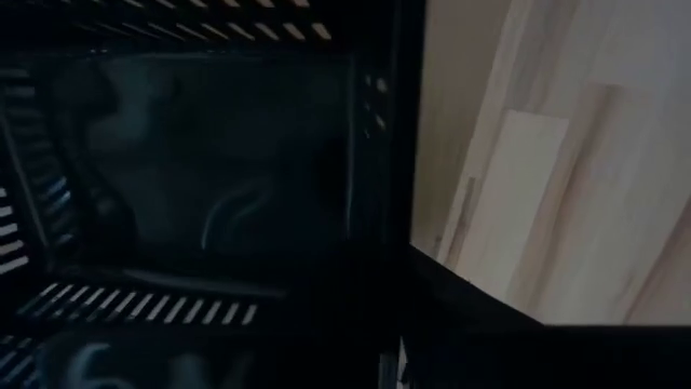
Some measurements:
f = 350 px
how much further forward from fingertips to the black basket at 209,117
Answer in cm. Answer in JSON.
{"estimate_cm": 14.4}
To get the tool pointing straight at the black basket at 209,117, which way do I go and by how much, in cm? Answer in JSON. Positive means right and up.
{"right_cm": -10.4, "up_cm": 2.6}
